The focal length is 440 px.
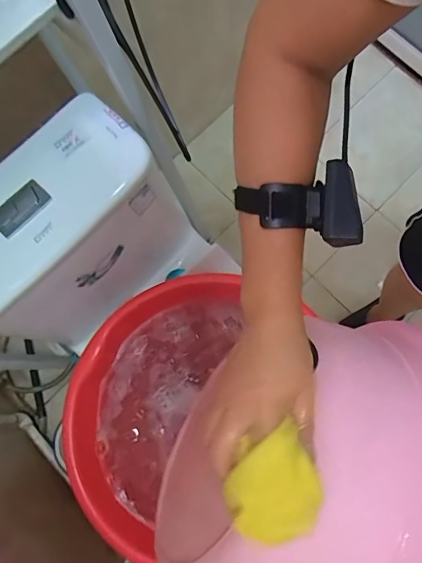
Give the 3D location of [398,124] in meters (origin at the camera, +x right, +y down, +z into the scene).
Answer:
(0.672, -0.555, 1.499)

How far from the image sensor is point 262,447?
1.081 feet

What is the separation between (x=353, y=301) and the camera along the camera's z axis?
130.3 cm

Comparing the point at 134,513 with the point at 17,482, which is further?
the point at 17,482

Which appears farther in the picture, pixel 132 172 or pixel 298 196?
pixel 132 172

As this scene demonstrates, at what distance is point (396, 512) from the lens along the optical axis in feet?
1.250

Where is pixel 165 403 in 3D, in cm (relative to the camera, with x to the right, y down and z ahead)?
(-7.5, 22.2, 82.1)

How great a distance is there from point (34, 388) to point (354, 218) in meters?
1.029

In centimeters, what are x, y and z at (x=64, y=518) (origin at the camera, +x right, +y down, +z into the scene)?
(-35.5, 59.4, 116.7)

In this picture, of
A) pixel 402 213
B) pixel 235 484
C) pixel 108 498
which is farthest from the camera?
pixel 402 213

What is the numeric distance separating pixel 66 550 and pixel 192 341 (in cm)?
67.1

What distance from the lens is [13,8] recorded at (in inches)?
20.69

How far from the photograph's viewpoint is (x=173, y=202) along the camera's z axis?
131.7cm

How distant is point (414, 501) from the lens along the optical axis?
38.0 cm

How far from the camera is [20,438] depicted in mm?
1287

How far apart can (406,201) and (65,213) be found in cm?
112.3

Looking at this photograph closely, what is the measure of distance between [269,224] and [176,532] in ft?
1.147

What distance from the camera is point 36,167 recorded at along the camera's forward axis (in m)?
0.687

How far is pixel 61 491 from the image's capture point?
1.223 metres

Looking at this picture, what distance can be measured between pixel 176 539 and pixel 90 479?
1.148 ft

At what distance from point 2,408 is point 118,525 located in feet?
2.660

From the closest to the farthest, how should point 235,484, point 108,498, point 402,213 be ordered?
point 235,484
point 108,498
point 402,213

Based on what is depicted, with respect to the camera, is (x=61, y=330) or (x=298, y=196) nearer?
(x=298, y=196)
